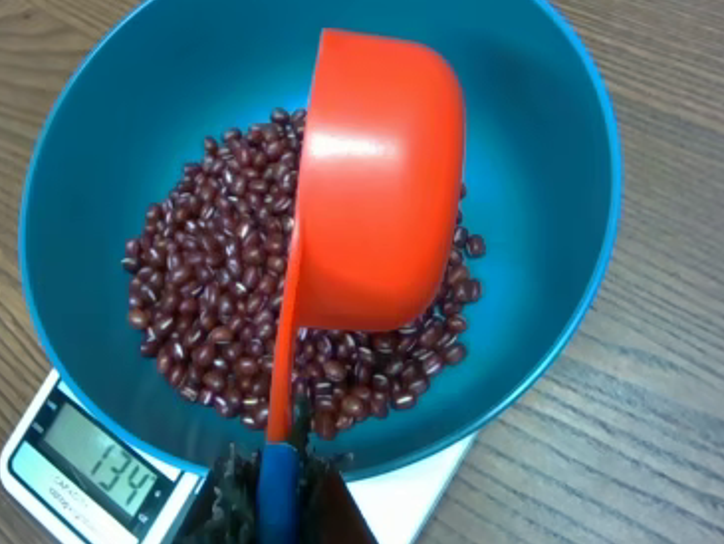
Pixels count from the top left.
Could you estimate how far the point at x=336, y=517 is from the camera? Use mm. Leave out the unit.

72

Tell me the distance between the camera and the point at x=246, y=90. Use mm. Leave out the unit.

245

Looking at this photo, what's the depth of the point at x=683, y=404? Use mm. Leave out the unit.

243

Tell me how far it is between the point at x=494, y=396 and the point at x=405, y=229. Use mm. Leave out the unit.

55

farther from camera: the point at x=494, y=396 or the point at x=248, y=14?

point at x=248, y=14

